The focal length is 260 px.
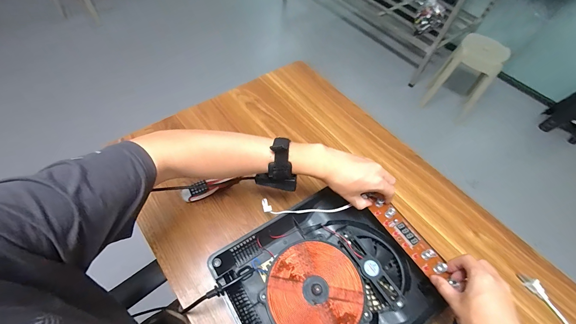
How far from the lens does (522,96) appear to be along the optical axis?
6.897 ft

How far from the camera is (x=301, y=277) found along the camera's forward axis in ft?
1.396

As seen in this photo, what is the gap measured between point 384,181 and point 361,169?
1.73 inches

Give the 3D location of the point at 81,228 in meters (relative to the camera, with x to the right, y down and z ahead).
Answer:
(-0.214, 0.069, 0.272)

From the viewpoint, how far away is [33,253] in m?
0.242

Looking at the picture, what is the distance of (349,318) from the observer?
1.302ft

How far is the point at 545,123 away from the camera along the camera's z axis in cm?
187.5

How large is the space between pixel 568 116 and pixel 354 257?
226.9cm

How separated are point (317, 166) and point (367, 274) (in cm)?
20.5

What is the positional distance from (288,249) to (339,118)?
15.51 inches

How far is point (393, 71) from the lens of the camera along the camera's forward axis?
204.9 centimetres

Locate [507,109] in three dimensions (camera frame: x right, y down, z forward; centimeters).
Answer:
(182.4, -43.7, 217.5)

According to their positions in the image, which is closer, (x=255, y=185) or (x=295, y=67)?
(x=255, y=185)

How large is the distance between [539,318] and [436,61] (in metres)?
1.747

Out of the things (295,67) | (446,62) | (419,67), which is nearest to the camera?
(295,67)

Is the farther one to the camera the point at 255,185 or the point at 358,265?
the point at 255,185

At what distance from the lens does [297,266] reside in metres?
0.433

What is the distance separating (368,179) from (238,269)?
0.877 feet

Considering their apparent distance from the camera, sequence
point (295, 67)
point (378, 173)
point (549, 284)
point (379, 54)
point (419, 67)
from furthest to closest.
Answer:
point (379, 54)
point (419, 67)
point (295, 67)
point (549, 284)
point (378, 173)

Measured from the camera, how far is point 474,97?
1.688 m

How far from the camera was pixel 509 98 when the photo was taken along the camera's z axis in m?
2.149

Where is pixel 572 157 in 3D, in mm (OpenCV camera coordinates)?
(2081, -30, 1915)

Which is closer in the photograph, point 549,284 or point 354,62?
point 549,284
